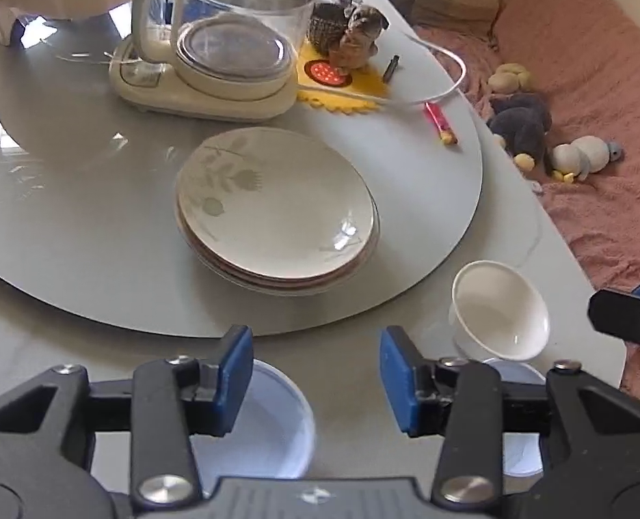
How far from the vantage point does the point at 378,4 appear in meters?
0.957

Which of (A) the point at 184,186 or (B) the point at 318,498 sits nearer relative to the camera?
(B) the point at 318,498

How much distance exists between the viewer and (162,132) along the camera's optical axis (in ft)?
1.813

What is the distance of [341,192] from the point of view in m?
0.509

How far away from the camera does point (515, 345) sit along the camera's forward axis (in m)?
0.517

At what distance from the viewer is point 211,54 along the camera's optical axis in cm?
53.5

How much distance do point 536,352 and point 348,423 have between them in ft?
0.651

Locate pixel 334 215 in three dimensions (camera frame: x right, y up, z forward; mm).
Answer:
(14, 43, 499)

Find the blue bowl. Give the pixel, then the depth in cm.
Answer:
(273, 432), 41.3 cm

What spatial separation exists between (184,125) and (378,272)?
10.96 inches

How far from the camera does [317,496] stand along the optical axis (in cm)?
6.3

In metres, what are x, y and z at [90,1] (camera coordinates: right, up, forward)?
(-0.277, 0.307, 0.518)

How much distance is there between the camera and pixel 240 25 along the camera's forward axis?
1.631 ft

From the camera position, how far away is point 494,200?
67.1 centimetres

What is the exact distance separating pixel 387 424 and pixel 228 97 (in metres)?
0.389

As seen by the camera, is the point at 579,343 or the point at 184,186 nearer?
the point at 184,186

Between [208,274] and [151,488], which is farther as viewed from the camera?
[208,274]

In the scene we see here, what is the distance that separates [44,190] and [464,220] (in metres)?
0.472
